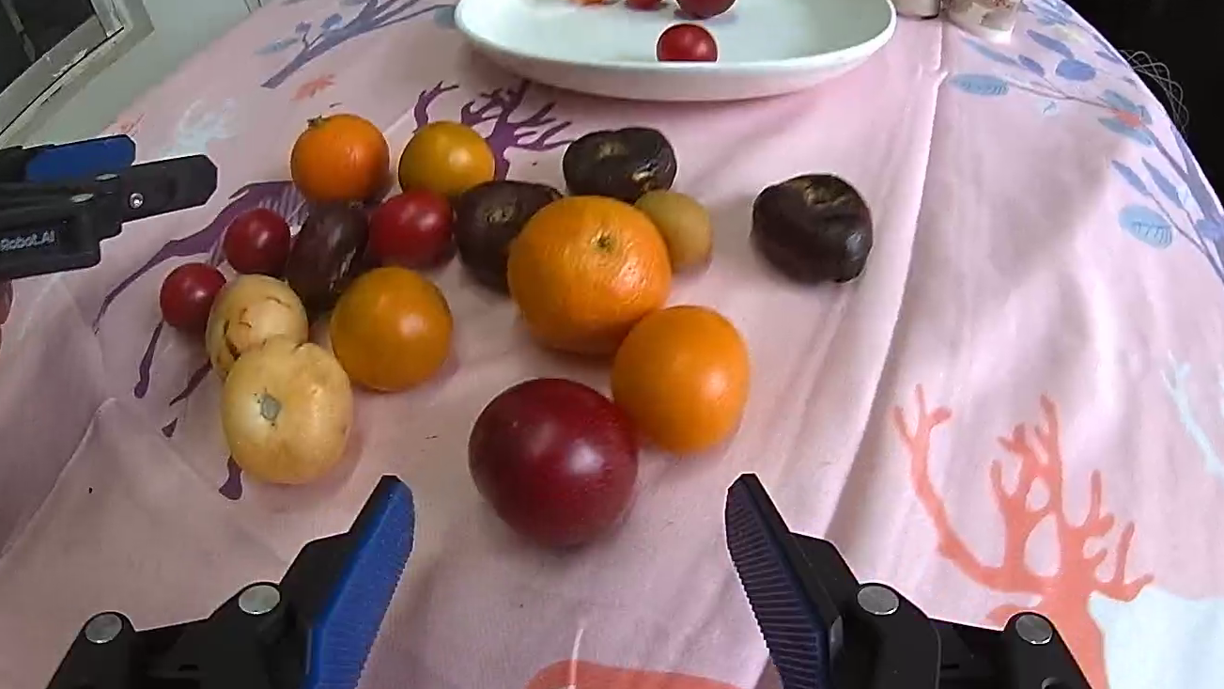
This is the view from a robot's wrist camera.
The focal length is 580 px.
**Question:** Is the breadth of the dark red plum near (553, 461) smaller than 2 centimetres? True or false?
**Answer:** false

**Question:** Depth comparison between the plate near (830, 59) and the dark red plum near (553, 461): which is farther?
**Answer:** Of the two, the plate near (830, 59) and the dark red plum near (553, 461), the farther is the plate.

